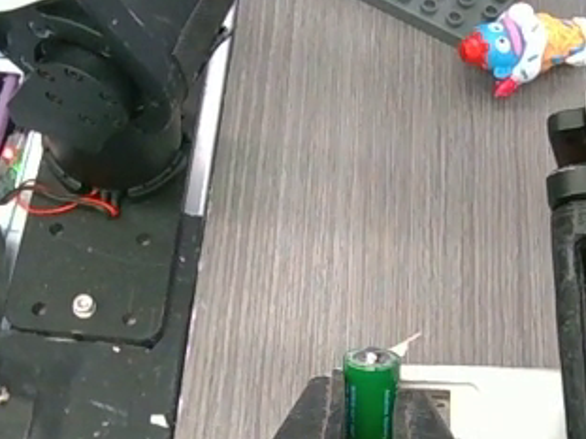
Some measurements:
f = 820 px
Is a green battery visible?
Yes

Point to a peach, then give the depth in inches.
This photo doesn't show any peach.

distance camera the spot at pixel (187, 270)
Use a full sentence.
Looking through the camera, the spot at pixel (187, 270) is about 15.7in away.

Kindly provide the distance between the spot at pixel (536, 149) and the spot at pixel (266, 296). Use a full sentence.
The distance separating the spot at pixel (536, 149) and the spot at pixel (266, 296) is roughly 6.7in.

